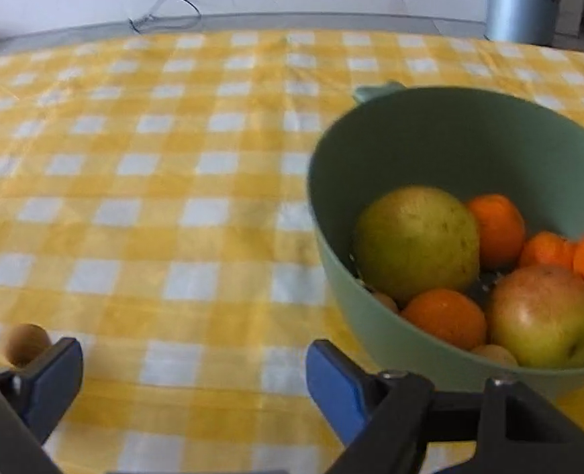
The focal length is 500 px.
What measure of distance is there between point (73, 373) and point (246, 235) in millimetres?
209

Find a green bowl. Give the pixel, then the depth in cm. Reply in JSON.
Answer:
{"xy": [499, 133], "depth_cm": 30.1}

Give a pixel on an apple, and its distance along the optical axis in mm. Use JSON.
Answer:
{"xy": [544, 315], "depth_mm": 205}

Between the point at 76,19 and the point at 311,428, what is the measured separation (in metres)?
1.843

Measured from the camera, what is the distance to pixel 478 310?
0.751ft

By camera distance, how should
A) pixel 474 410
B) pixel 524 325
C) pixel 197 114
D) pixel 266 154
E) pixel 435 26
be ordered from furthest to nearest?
pixel 435 26 → pixel 197 114 → pixel 266 154 → pixel 524 325 → pixel 474 410

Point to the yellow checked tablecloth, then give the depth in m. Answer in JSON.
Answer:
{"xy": [136, 206], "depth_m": 0.339}

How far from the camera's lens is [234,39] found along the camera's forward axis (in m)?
0.532

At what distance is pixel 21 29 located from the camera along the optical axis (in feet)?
5.360

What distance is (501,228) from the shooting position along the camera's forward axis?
273 millimetres

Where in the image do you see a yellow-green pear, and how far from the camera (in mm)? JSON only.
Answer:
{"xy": [416, 245], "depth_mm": 240}

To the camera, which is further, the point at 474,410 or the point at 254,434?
the point at 254,434

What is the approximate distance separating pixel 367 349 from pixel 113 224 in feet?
0.628

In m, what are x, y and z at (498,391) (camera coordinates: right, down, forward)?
(0.041, 0.029, 0.089)

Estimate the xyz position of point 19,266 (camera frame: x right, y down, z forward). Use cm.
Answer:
(-17.9, 2.0, 29.8)

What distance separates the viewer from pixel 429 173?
0.314 metres

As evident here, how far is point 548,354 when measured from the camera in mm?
199

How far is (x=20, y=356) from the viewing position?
0.232 m

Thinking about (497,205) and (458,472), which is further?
(497,205)

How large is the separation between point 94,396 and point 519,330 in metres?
0.211

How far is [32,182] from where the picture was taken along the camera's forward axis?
36.0 cm
